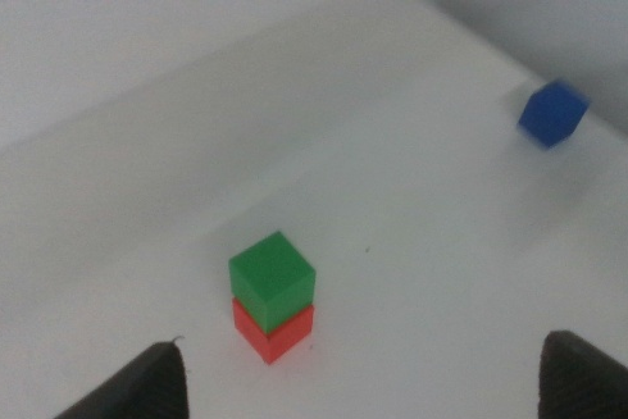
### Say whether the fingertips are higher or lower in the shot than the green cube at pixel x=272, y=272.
lower

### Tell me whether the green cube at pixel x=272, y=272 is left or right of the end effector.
left

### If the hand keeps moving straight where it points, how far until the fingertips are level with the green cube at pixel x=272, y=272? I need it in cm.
29.6

